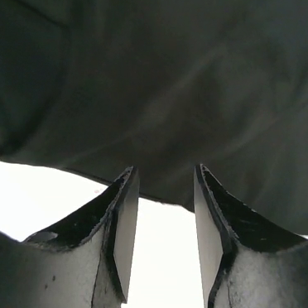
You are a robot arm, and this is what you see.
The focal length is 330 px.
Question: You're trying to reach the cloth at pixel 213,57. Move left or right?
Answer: right

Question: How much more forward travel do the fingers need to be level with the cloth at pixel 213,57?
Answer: about 0.079 meters

